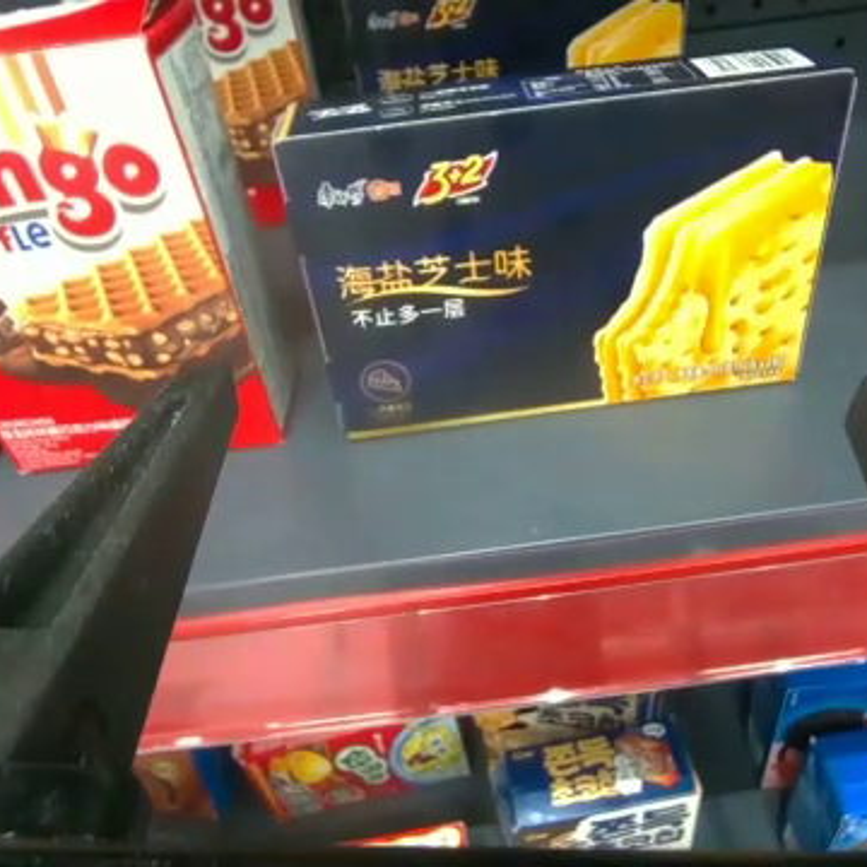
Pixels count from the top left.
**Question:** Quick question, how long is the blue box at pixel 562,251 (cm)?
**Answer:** 14.9cm

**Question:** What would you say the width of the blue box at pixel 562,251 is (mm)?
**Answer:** 97mm

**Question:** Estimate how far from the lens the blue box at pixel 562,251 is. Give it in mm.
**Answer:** 222mm

